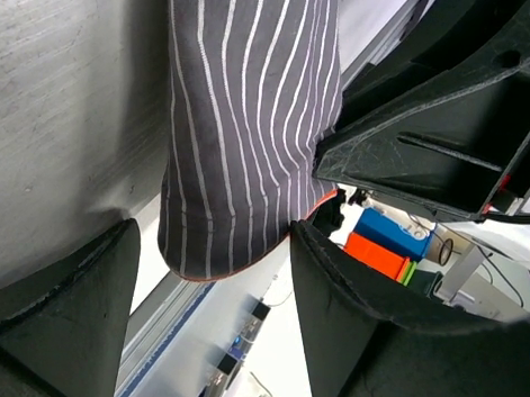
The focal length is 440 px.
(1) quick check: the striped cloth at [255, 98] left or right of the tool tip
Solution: right
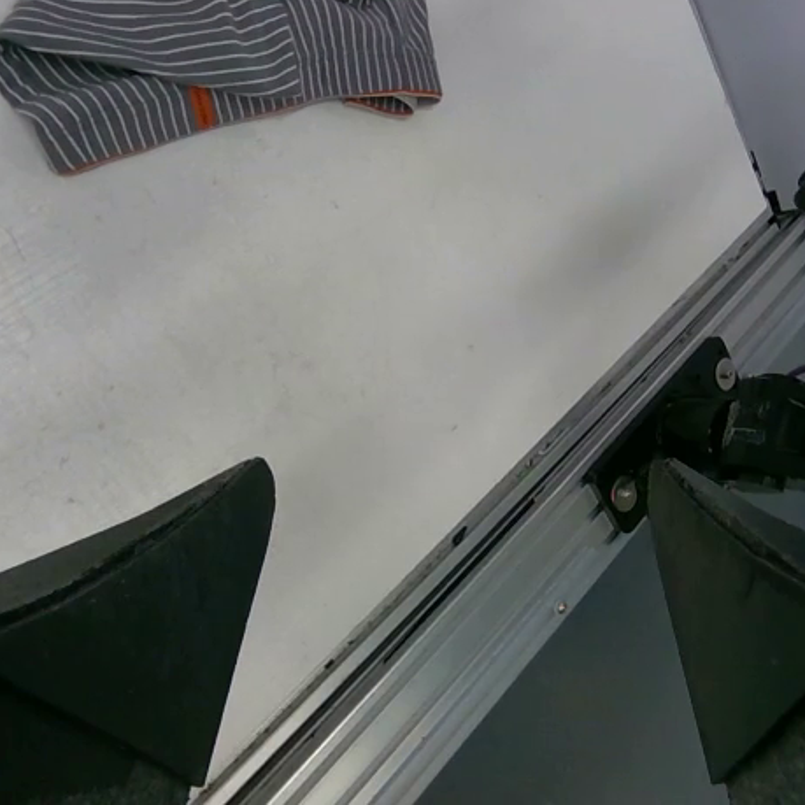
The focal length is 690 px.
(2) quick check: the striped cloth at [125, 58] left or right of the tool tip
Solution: left
